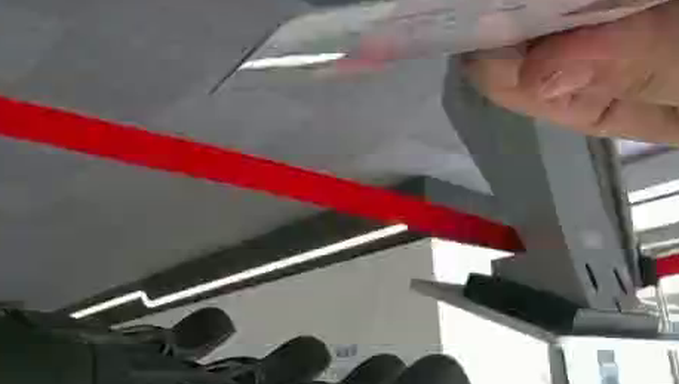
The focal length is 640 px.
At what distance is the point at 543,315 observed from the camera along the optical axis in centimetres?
108.9

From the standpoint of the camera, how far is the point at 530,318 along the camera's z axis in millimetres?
1060

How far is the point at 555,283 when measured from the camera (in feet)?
3.722

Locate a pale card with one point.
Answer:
(503, 12)

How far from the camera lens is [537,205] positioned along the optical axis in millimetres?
1184
